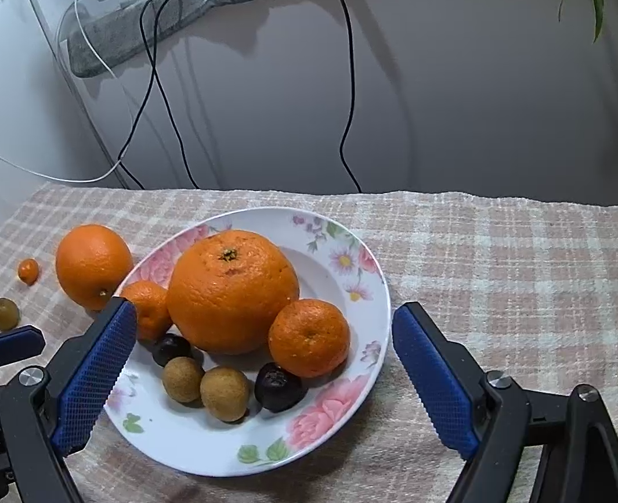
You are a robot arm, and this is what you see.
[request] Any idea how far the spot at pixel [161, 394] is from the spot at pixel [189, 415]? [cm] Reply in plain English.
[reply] Roughly 2.2 cm in a straight line.
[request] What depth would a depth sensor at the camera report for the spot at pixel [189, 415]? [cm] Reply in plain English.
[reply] The camera is 17.7 cm from the spot at pixel [189, 415].
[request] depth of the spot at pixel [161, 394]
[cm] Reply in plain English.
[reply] Its depth is about 18.5 cm.
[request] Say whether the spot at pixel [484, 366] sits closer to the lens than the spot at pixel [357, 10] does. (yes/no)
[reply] yes
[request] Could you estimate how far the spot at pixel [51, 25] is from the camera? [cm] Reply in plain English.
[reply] Around 39.0 cm.
